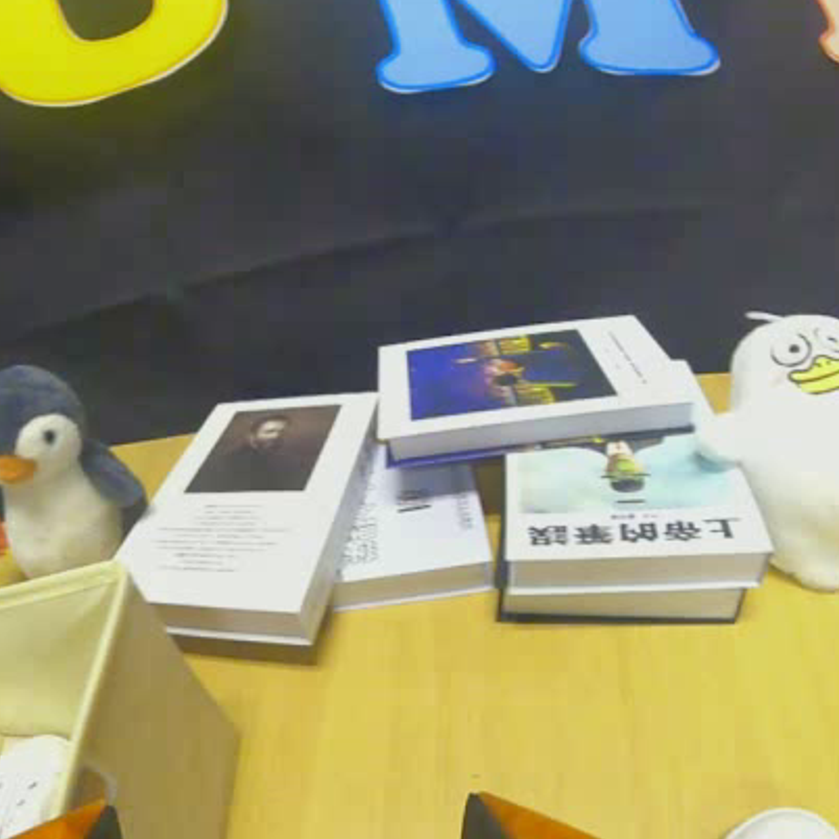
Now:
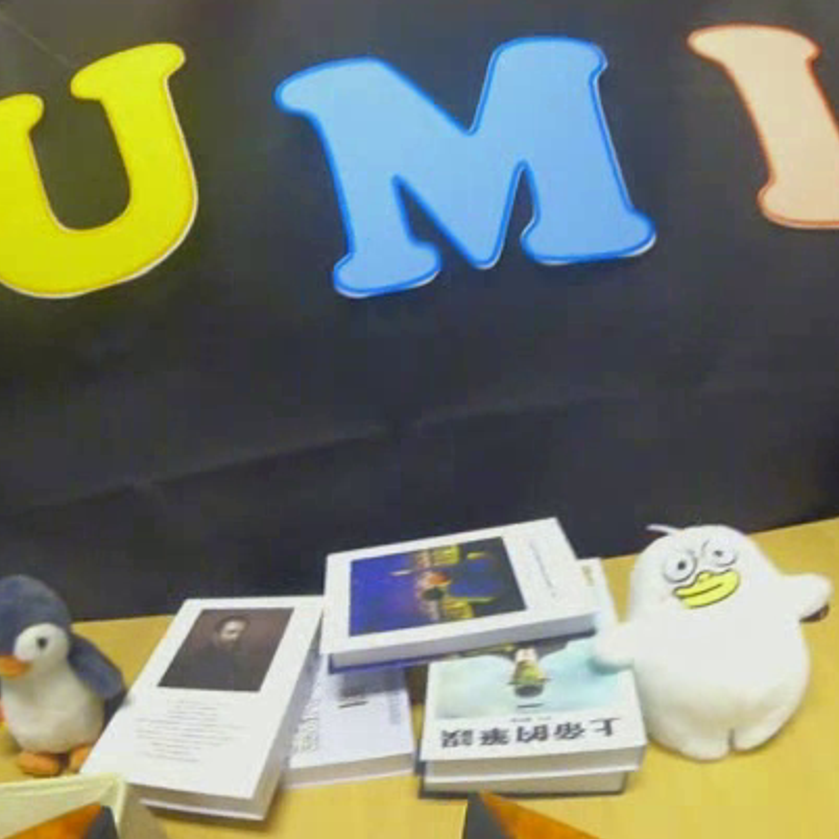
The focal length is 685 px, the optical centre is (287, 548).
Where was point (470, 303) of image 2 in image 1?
[527, 105]
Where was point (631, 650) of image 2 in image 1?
[739, 445]
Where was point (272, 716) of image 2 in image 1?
[321, 517]
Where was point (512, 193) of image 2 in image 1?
[566, 7]
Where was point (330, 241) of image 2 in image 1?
[373, 41]
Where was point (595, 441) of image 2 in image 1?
[667, 255]
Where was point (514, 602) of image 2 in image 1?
[600, 387]
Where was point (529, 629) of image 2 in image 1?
[620, 416]
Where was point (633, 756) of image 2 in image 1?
[753, 568]
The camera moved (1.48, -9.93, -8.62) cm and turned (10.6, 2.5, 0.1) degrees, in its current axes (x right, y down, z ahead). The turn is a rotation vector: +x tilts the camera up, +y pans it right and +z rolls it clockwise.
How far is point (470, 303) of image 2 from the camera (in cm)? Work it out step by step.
Same point in image 1: (527, 105)
Lens distortion: too large to triangulate
Estimated depth: about 70.2 cm
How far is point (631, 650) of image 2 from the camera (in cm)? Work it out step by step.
Same point in image 1: (739, 445)
Lens distortion: too large to triangulate
Estimated depth: about 49.5 cm
